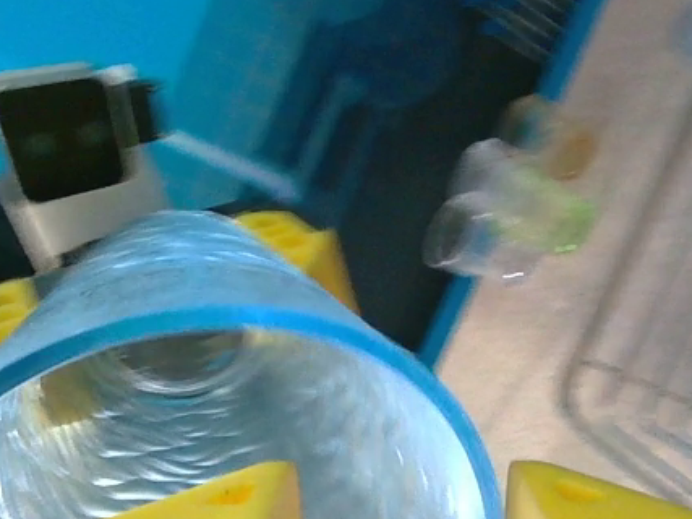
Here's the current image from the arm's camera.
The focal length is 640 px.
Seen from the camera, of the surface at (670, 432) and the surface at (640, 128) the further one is the surface at (640, 128).
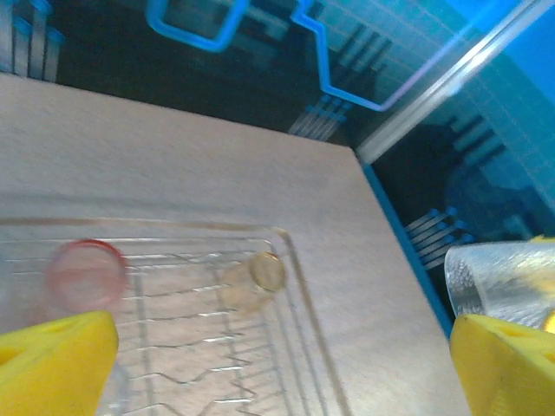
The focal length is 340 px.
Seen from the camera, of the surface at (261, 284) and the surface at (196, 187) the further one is the surface at (196, 187).
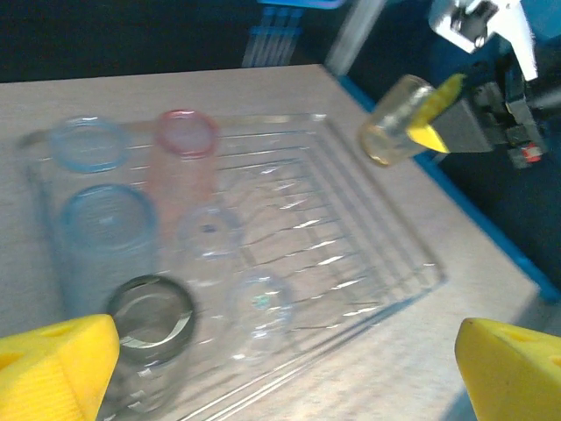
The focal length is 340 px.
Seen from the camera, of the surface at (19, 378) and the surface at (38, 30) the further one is the surface at (38, 30).
